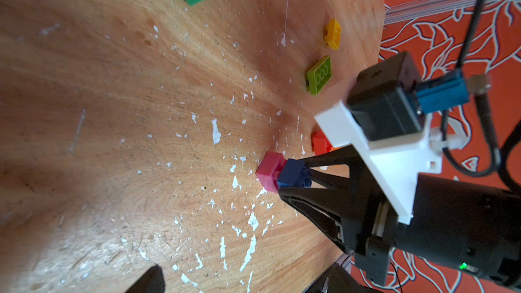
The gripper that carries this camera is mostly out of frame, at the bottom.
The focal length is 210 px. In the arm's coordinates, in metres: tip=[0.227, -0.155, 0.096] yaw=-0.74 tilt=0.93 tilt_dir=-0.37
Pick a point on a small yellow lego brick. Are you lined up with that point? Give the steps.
Small yellow lego brick: at (333, 29)
Spot straight below the gripper: (155, 223)
Offset right in the image ≈ 0.283 m
Offset up in the image ≈ 0.190 m
Image right, in the arm's axes = (cos(yaw), sin(yaw)) = (cos(-0.74), sin(-0.74)) = (0.738, -0.674)
Image up, in the arm's axes = (-sin(yaw), cos(yaw)) = (0.674, 0.738)
Move = offset right × image right + offset up × image up = 0.283 × (0.738, -0.674) + 0.190 × (0.674, 0.738) = (0.337, -0.051) m
Goal = tip + move = (0.227, -0.155) + (0.337, -0.051) = (0.564, -0.206) m
Length of the move = √(0.337² + (-0.051)²) = 0.341 m
Lined up (within 0.02 m)? 0.341 ≥ 0.02, so no
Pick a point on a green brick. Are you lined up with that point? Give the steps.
Green brick: at (319, 74)
Spot straight below the gripper: (155, 223)
Offset right in the image ≈ 0.241 m
Offset up in the image ≈ 0.124 m
Image right, in the arm's axes = (cos(yaw), sin(yaw)) = (cos(-0.74), sin(-0.74)) = (0.738, -0.674)
Image up, in the arm's axes = (-sin(yaw), cos(yaw)) = (0.674, 0.738)
Move = offset right × image right + offset up × image up = 0.241 × (0.738, -0.674) + 0.124 × (0.674, 0.738) = (0.261, -0.071) m
Goal = tip + move = (0.227, -0.155) + (0.261, -0.071) = (0.488, -0.226) m
Length of the move = √(0.261² + (-0.071)²) = 0.270 m
Lined up (within 0.02 m)? 0.270 ≥ 0.02, so no
